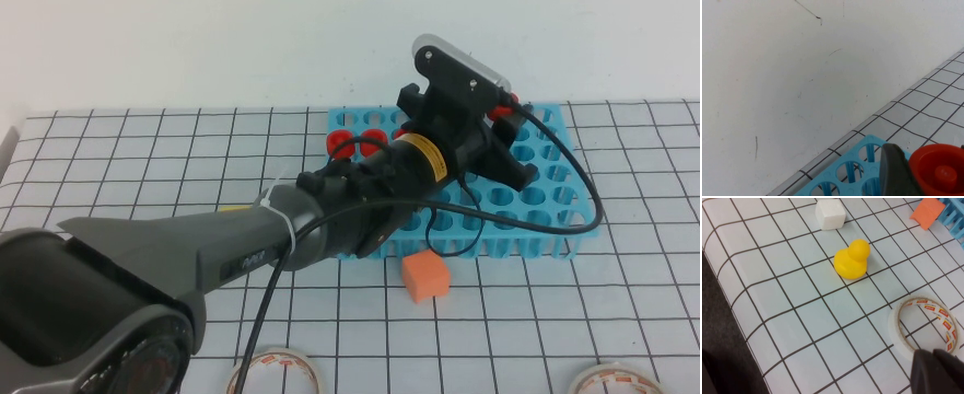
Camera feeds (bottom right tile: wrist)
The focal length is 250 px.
The white cube @ (830, 215) has a depth from the camera of 36 cm.
Point (953, 299) has a depth from the camera of 37 cm.
The tape roll @ (919, 302) has a depth from the camera of 34 cm.
